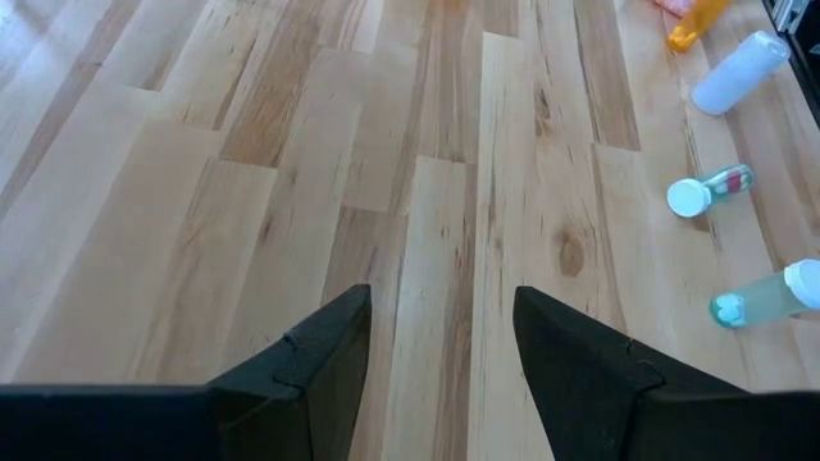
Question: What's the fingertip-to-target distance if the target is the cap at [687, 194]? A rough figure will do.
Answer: 267 mm

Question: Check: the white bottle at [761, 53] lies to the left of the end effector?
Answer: No

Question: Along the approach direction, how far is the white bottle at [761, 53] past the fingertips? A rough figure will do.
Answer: 247 mm

